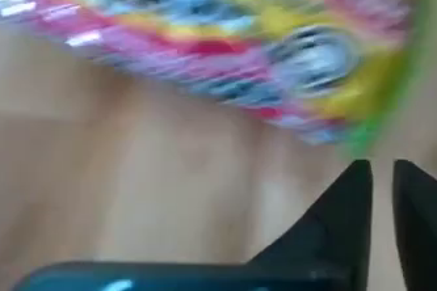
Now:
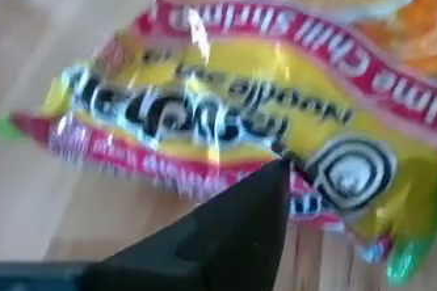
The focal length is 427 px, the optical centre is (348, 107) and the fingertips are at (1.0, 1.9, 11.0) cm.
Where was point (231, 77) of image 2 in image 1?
out of view
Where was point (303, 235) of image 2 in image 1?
[247, 127]
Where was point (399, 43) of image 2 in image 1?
out of view
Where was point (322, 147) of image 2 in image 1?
[286, 35]
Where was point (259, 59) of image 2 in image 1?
out of view
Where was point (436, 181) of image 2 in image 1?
[390, 78]
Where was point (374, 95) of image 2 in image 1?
out of view
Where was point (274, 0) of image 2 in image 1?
out of view
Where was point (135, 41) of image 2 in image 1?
out of view
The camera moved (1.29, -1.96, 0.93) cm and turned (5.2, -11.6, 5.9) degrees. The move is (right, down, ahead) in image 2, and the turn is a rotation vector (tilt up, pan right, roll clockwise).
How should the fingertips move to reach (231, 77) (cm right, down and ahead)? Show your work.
In image 1: out of view, so can't triangulate
Depth by eye: about 12.5 cm
Right of the camera = (x - centre x) * depth / focal length = (231 - 348) * 12.5 / 427 = -3.4 cm
Down from the camera = (y - centre y) * depth / focal length = (77 - 107) * 12.5 / 427 = -0.9 cm
From the fingertips = (right, down, depth) - fingertips = (-3.4, -0.9, 12.5) - (1.0, 1.9, 11.0) = (-4.4, -2.8, 1.5) cm
Between the fingers? no
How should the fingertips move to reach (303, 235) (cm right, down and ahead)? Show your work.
In image 1: (247, 127)
Lens distortion: small
Corrected for the turn = (247, 127) rotated by (-5.2, 11.6, -5.9) degrees = (339, 171)
Shift in y = 171 - 235 = -64 px
Pixels from centre = 171 - 107 = 64 px
Depth = (focal length * move down - pixels from centre * move ahead) / shift = (427 * (-1.96) - 64 * 0.93) / (-64) = (-836.92 - 59.52) / (-64) = -896.44 / (-64) = 14.0 cm
Right of the camera = (x - centre x) * depth / focal length = (303 - 348) * 14.0 / 427 = -1.5 cm
Down from the camera = (y - centre y) * depth / focal length = (235 - 107) * 14.0 / 427 = 4.2 cm
From the fingertips = (right, down, depth) - fingertips = (-1.5, 4.2, 14.0) - (1.0, 1.9, 11.0) = (-2.5, 2.3, 3.0) cm
Between the fingers? no
